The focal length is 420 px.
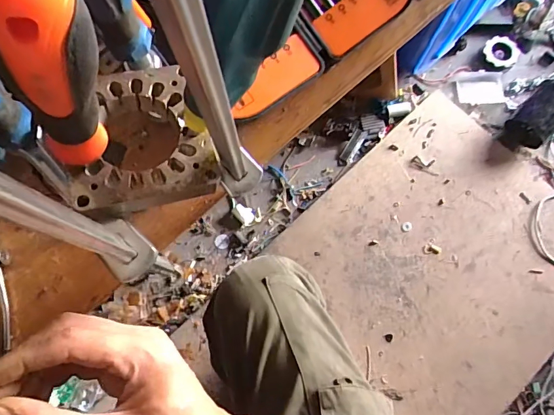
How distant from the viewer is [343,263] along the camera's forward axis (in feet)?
3.248

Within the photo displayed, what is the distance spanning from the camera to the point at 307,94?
0.324m

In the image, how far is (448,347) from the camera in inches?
37.13

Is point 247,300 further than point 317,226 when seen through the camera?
No

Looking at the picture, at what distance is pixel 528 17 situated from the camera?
1.192m

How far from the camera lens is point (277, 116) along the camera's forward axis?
1.051 feet

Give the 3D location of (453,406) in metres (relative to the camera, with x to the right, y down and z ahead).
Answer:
(0.377, 0.426, 0.907)

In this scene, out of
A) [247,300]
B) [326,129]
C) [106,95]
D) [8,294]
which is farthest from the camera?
[326,129]

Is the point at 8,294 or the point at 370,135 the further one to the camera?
the point at 370,135

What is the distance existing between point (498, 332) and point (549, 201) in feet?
1.191

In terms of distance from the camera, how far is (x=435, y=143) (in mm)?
1087

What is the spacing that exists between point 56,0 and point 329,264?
0.902m

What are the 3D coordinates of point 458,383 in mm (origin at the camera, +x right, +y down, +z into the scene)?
(393, 380, 917)

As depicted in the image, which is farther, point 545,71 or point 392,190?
point 545,71

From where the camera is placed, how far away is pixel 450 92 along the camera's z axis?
1159 millimetres

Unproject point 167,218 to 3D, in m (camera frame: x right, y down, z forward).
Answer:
(-0.077, 0.008, 0.302)

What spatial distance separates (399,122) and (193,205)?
92.4 centimetres

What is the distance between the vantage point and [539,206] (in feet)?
3.447

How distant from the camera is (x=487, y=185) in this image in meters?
1.060

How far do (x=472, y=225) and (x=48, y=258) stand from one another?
961 millimetres

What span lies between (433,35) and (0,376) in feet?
3.436

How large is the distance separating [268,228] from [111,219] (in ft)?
2.689

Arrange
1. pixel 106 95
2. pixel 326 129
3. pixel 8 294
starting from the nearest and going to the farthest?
pixel 106 95
pixel 8 294
pixel 326 129
